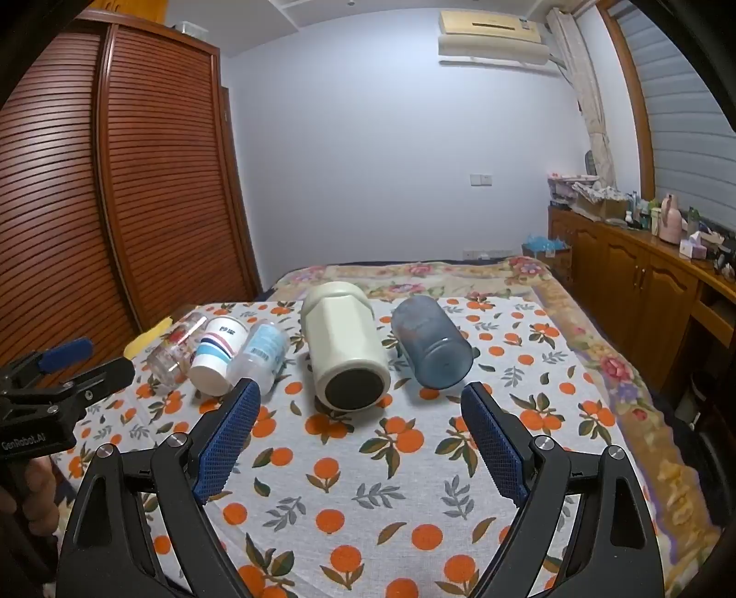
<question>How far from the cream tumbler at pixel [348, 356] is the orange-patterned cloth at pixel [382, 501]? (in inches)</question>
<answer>4.8 in</answer>
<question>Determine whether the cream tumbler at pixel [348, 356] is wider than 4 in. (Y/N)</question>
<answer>N</answer>
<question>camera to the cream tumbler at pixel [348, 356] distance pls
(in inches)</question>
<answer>9.2 in</answer>
